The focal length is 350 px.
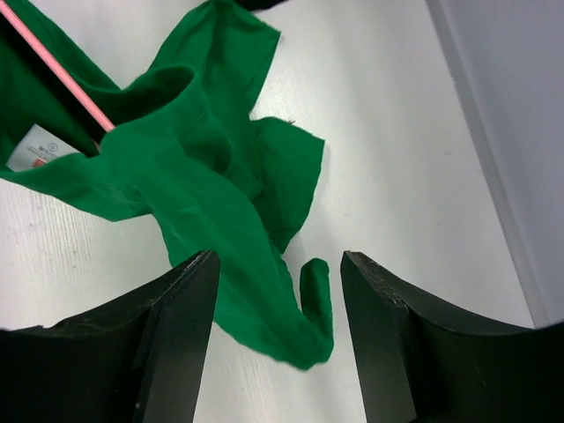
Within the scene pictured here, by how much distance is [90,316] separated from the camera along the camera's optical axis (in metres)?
0.08

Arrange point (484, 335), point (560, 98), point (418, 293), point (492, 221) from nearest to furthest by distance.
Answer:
point (484, 335) < point (418, 293) < point (560, 98) < point (492, 221)

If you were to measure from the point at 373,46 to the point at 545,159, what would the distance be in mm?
274

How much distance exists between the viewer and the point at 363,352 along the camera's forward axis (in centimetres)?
11.1

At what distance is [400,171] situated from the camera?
18.78 inches

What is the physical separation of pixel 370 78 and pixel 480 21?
0.17m

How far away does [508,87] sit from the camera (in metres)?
0.46

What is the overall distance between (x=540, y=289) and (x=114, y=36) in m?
0.67

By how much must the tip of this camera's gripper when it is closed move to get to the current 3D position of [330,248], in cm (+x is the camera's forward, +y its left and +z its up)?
(30.0, -6.6, -2.9)

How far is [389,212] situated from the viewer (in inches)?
18.36

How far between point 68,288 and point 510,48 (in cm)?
62.9

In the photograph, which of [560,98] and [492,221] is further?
[492,221]

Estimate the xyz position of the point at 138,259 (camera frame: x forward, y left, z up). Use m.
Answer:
(0.416, 0.168, -0.059)

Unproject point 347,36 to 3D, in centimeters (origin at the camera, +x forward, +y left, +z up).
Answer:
(49.6, -9.9, 25.0)

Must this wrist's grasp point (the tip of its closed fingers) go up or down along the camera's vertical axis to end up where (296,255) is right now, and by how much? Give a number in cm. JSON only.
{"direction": "down", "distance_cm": 3.6}

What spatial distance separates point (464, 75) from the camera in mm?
519

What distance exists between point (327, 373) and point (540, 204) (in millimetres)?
357

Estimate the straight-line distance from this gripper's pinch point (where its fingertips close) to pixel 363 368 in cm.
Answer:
5.5

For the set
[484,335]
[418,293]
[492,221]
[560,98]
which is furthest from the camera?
[492,221]

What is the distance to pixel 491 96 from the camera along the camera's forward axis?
0.49m

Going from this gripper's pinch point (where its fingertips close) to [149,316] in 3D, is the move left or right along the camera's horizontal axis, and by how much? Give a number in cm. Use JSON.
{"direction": "left", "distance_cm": 2.9}

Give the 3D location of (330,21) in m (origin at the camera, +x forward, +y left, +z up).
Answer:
(0.496, -0.073, 0.271)

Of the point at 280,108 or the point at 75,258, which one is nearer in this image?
the point at 75,258

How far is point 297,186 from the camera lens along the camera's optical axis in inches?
16.88

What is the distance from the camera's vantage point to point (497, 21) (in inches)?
18.06

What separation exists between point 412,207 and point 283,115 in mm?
215
